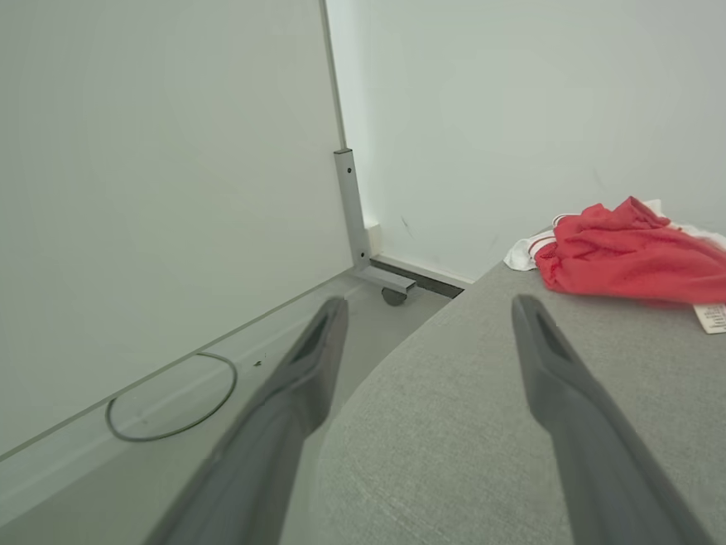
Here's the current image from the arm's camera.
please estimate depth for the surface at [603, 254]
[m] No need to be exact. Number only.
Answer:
0.35
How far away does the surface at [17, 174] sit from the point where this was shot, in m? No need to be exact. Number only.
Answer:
0.59
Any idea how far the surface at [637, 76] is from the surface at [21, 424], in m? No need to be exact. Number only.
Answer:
1.08
